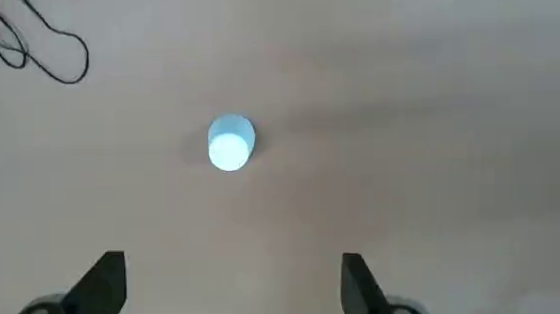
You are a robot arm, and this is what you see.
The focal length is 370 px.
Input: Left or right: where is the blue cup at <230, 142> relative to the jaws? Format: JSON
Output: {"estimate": "left"}
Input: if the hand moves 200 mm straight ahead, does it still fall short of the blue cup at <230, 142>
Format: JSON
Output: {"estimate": true}
